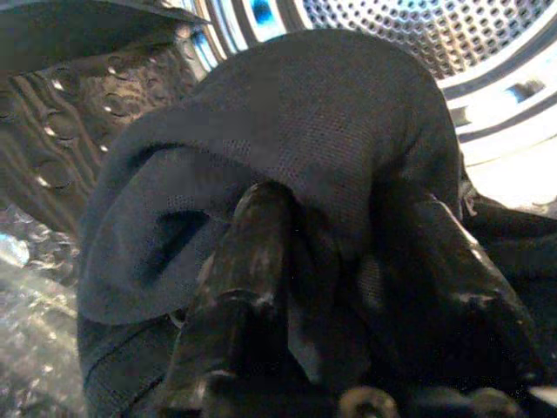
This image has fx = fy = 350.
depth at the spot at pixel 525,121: 422 millimeters
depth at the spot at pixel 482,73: 442 millimeters
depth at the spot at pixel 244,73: 97 millimeters
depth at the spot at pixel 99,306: 109 millimeters
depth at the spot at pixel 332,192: 77 millimeters
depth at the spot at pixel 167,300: 103 millimeters
